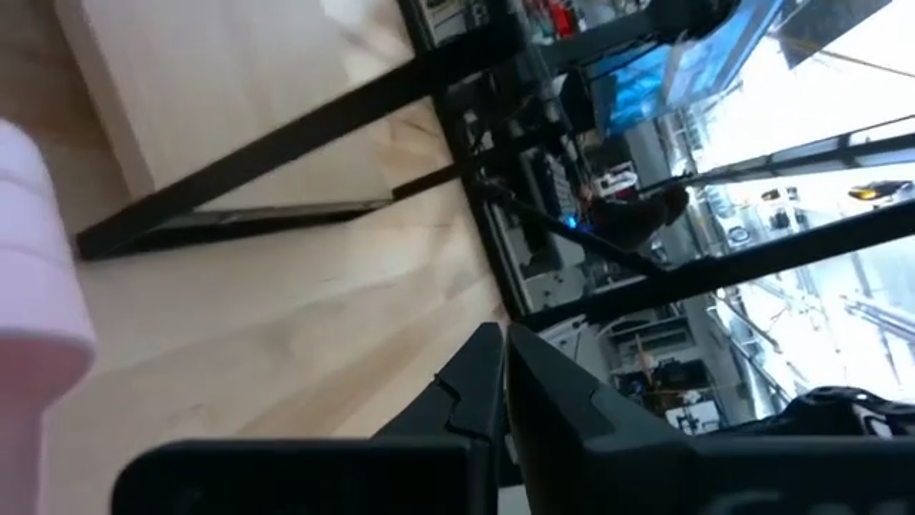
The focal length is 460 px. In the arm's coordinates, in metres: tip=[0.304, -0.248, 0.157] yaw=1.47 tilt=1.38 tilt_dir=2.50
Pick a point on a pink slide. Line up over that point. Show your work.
Pink slide: at (36, 286)
Spot straight below the gripper: (40, 424)
Offset right in the picture ≈ -0.046 m
Offset up in the picture ≈ 0.014 m
Picture right, in the arm's axes = (cos(yaw), sin(yaw)) = (cos(1.47), sin(1.47)) = (0.101, 0.995)
Picture up, in the arm's axes = (-sin(yaw), cos(yaw)) = (-0.995, 0.101)
Move = offset right × picture right + offset up × picture up = -0.046 × (0.101, 0.995) + 0.014 × (-0.995, 0.101) = (-0.019, -0.044) m
Goal = tip + move = (0.304, -0.248) + (-0.019, -0.044) = (0.285, -0.292) m
Length of the move = √((-0.019)² + (-0.044)²) = 0.048 m
Already lined up (within 0.02 m)? 0.048 ≥ 0.02, so no
